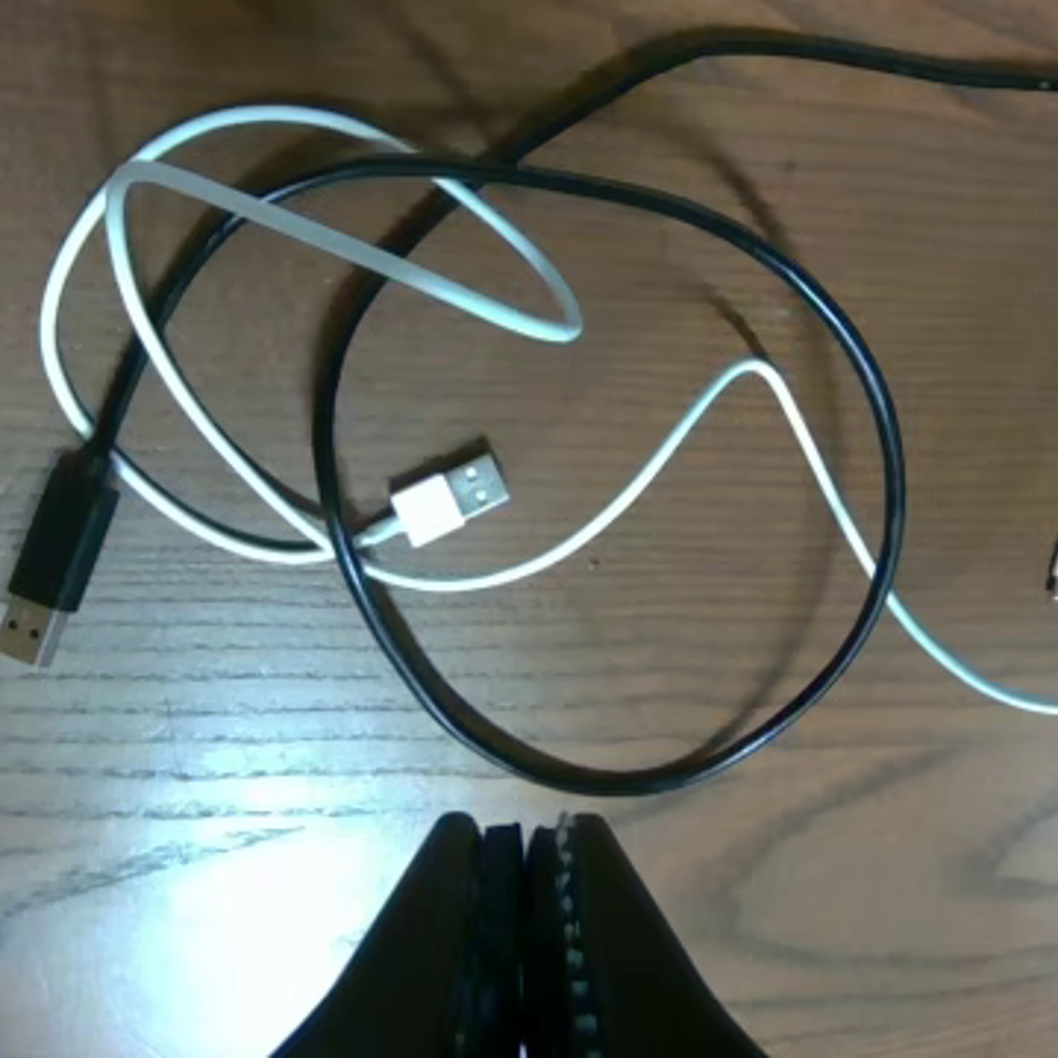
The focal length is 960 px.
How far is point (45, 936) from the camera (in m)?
0.220
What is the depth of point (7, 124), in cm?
18.6
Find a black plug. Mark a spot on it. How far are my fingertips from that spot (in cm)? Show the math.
Where the fingertips would meet: at (516, 870), depth ≈ 9.5 cm
Black plug: at (77, 504), depth ≈ 19.6 cm
Forward = object depth - fingertip depth = 19.6 - 9.5 = 10.1 cm
Right of the fingertips ≈ -9.1 cm
Down from the fingertips ≈ -4.0 cm
Total distance = √(forward² + right² + down²) = √(10.1² + (-9.1)² + (-4.0)²) = 14.2 cm
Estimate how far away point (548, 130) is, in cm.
21.4
